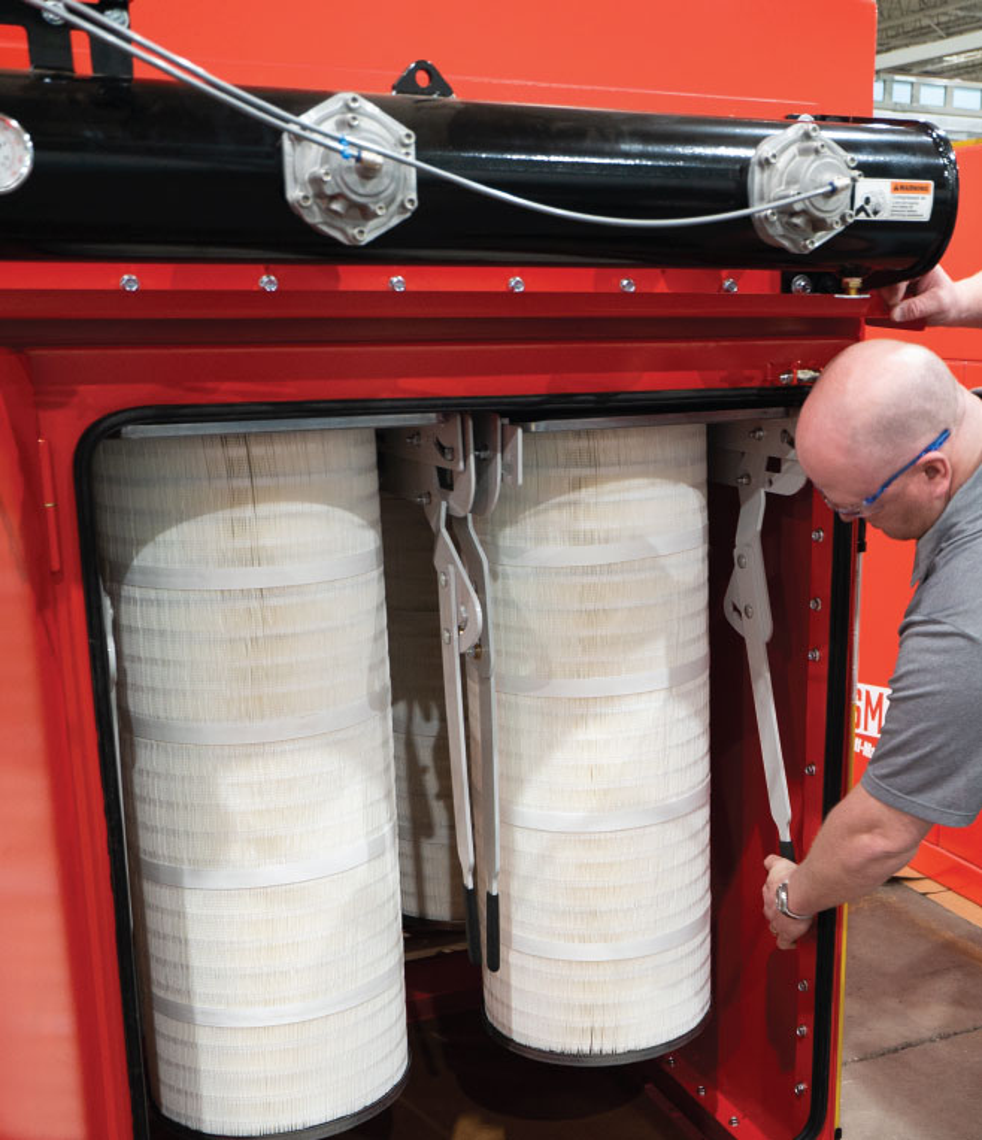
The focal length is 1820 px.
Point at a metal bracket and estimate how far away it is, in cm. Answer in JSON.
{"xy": [461, 603], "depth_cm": 240.9}
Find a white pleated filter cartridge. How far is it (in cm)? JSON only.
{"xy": [602, 743], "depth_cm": 246.2}
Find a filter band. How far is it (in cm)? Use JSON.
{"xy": [245, 573], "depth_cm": 223.0}
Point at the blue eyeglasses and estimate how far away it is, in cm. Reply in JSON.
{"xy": [888, 482], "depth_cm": 237.3}
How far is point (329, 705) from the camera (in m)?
2.31
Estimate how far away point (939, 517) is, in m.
2.44
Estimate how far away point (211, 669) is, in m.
2.25
